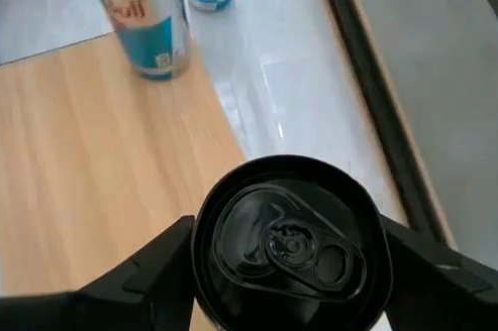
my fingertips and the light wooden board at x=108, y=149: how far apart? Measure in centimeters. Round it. roughly 20 cm
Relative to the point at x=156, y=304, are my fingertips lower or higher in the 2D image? higher
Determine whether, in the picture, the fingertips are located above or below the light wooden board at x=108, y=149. below
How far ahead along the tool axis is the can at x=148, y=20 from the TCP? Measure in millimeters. roughly 139 mm
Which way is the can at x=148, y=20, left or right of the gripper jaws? left
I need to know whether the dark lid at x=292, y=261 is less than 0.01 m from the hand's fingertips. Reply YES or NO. NO
